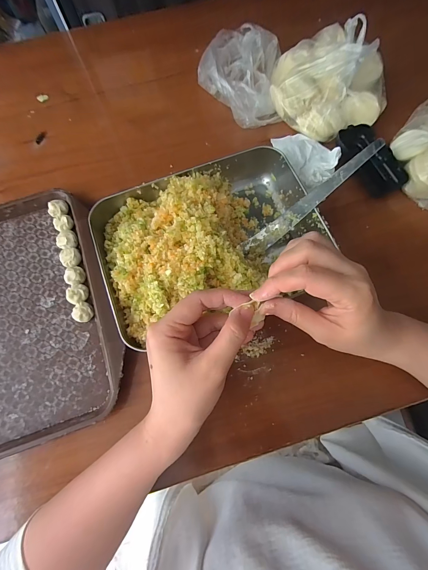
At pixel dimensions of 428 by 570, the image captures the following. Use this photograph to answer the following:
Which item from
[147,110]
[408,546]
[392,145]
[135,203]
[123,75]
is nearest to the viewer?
[408,546]

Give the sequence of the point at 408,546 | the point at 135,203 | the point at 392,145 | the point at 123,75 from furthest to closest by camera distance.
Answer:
1. the point at 123,75
2. the point at 392,145
3. the point at 135,203
4. the point at 408,546

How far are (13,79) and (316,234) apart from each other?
588 millimetres

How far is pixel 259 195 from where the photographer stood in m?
0.39

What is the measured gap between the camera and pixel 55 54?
0.49 m

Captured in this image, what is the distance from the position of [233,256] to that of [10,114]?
1.513 ft

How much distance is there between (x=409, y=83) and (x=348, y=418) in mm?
1138

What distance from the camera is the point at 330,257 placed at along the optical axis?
21.4 centimetres

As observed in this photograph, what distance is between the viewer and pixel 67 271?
1.102ft

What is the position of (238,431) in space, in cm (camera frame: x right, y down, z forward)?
(2.6, 15.6, 29.5)

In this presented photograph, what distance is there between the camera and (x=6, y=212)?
0.37 meters

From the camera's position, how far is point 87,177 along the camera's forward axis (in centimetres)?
40.4

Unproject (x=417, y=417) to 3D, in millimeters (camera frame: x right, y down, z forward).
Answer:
(455, 296, 619)

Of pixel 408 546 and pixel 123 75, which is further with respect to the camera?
pixel 123 75

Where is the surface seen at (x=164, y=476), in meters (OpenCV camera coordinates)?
(-0.048, 0.185, 0.266)

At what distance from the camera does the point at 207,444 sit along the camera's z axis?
0.29 metres

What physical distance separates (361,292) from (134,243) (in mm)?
227

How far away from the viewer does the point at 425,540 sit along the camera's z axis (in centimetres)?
21.0

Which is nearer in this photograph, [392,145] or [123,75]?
[392,145]

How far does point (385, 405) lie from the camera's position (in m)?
0.30

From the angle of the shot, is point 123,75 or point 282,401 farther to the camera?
point 123,75

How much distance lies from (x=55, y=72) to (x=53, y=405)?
0.53 meters

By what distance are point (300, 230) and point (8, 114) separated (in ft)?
1.65
